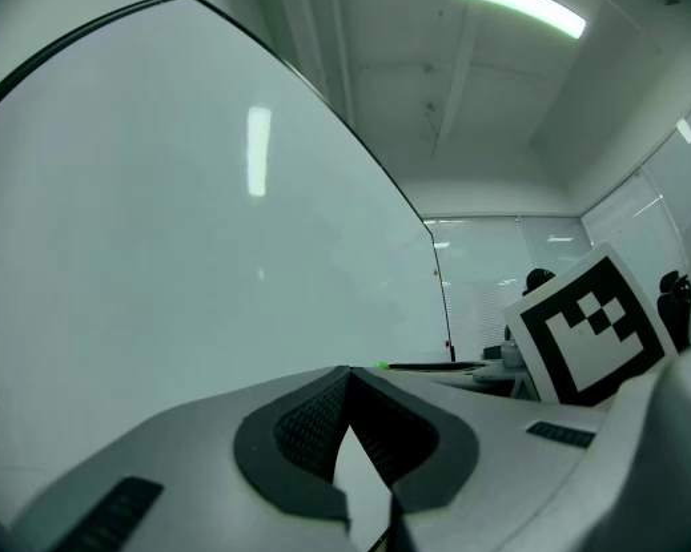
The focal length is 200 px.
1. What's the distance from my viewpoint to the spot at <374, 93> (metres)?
1.761 metres
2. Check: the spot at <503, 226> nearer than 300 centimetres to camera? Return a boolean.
true
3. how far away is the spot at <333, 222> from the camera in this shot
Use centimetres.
29.0 centimetres
